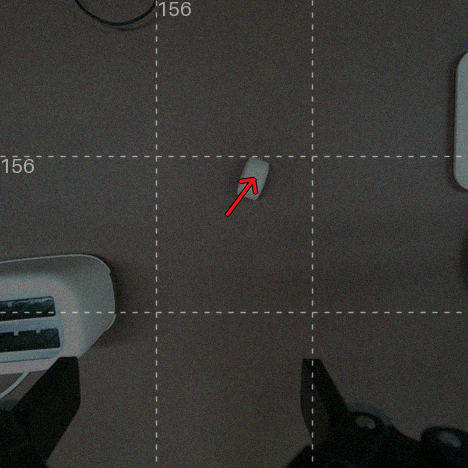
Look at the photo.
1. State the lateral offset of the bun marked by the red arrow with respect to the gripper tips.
3 inches right
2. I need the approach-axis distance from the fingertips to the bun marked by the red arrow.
17 inches
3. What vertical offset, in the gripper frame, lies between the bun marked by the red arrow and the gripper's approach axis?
5 inches up
